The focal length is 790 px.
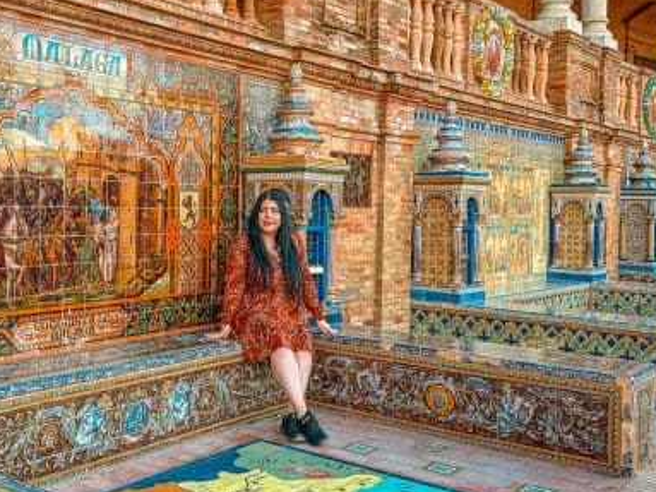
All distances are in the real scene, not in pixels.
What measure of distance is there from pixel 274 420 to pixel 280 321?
821 mm

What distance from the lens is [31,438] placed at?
4061 mm

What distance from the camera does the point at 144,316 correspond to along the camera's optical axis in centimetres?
586

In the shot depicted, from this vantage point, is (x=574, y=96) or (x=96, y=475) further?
(x=574, y=96)

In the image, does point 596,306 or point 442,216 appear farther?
point 596,306

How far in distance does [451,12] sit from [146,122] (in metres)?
4.99

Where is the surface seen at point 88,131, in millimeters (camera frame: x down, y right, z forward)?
(-798, -1663, 5283)

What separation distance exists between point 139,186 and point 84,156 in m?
0.57

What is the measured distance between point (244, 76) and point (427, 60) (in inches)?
122

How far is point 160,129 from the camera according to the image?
5.86m

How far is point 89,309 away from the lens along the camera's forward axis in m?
5.39

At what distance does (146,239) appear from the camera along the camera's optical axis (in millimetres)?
5845

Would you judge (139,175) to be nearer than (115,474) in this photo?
No

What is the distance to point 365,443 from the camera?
5.42 m

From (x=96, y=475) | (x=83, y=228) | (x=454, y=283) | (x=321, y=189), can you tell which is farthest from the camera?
(x=454, y=283)

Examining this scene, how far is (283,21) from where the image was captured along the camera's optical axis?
677 cm

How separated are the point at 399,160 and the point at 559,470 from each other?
4142 millimetres

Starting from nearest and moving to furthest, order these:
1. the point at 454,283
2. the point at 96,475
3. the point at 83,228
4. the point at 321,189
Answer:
the point at 96,475 < the point at 83,228 < the point at 321,189 < the point at 454,283

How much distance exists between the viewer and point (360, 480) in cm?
470

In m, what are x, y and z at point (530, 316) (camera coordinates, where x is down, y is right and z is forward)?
(0.69, 1.96, 8.09)

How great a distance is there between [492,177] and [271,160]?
4.91 meters

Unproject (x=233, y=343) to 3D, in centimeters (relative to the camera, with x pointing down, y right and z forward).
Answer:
(70, -68, 560)

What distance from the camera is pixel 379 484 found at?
15.3ft
